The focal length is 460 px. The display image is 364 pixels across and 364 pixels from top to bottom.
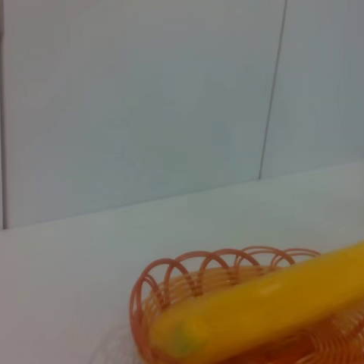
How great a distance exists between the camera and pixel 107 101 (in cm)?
47.8

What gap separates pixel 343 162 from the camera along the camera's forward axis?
33.47 inches

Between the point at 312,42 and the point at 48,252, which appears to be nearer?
the point at 48,252

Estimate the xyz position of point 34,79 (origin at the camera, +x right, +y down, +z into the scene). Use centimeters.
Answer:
(-13.5, -9.4, 41.8)

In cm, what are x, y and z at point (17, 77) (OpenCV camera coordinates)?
(-14.6, -9.4, 40.8)

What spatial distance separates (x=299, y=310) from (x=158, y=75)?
32.4 cm

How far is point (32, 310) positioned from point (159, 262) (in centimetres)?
11.0

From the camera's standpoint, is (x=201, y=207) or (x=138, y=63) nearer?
(x=138, y=63)

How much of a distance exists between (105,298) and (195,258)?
10.8 centimetres

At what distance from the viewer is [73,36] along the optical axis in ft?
1.416

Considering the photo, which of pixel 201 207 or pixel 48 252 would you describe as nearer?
pixel 48 252

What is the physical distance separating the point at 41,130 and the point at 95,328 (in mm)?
208

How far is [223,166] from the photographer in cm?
63.6

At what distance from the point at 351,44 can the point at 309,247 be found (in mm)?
415

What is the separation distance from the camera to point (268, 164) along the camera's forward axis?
2.303 ft

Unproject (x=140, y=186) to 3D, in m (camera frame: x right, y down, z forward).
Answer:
(-0.050, 0.005, 0.545)

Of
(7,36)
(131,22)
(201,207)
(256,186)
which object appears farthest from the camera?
(256,186)

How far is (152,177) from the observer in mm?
554

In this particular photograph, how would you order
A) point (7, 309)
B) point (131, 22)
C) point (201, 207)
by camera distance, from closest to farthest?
point (7, 309)
point (131, 22)
point (201, 207)

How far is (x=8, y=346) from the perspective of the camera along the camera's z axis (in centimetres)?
29.0

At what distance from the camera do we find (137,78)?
1.623 ft

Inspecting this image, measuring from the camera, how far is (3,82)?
400mm

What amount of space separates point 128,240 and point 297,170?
0.393 meters
